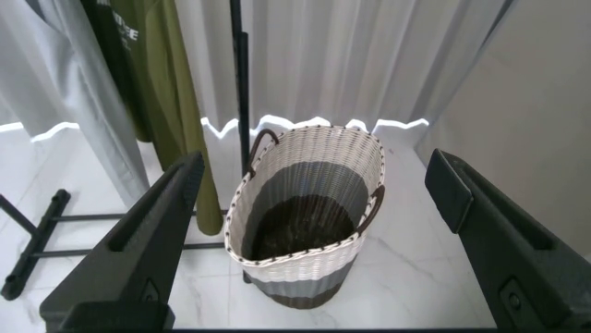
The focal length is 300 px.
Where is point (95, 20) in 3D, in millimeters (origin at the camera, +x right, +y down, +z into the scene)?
(-367, -267, 545)

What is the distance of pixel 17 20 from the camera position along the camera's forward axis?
1.12 meters

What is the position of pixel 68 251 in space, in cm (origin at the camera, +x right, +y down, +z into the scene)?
(-77.7, 29.6, 101.4)

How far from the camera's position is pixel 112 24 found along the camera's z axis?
0.56 metres

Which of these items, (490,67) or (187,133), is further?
(490,67)

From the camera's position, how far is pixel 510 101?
112.5 centimetres

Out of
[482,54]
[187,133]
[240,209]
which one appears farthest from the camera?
[482,54]

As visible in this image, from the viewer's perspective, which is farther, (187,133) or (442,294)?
(442,294)

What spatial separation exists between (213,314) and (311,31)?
44.57 inches

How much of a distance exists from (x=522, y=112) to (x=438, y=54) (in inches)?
19.46

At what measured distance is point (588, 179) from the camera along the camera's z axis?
33.50 inches

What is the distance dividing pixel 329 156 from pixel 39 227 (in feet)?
3.41

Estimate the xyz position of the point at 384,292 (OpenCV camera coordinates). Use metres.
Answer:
(0.317, 0.445, 1.036)

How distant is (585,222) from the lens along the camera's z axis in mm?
854

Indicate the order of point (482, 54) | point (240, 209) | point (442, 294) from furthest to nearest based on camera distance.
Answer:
point (482, 54), point (442, 294), point (240, 209)

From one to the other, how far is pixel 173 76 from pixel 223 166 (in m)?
0.88

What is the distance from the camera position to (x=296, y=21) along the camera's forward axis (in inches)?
47.96

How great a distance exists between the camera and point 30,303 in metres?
0.90

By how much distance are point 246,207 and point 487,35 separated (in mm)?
1375

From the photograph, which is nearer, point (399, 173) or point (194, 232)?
point (194, 232)

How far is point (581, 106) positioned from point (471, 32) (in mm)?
639

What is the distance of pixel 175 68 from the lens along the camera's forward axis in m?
0.47

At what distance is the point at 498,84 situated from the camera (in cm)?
118.2
